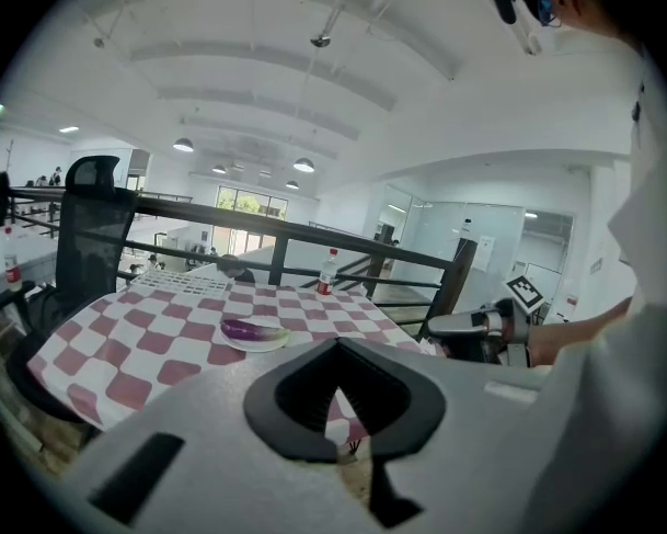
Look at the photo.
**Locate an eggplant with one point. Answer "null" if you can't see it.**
251,331

